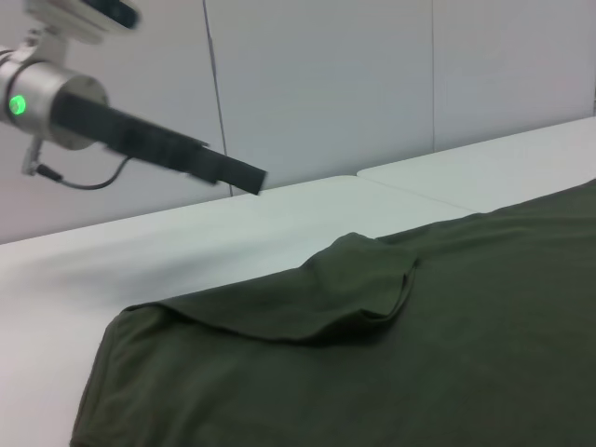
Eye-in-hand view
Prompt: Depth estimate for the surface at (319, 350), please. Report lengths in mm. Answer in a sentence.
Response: It's roughly 390 millimeters from the lens.

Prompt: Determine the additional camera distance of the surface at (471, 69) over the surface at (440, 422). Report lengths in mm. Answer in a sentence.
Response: It's 705 millimeters farther away.

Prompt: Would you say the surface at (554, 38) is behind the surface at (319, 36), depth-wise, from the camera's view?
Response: yes

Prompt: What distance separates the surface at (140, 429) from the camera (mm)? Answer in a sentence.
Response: The depth is 325 millimeters.

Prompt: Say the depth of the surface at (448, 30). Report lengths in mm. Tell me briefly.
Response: Around 966 millimeters.

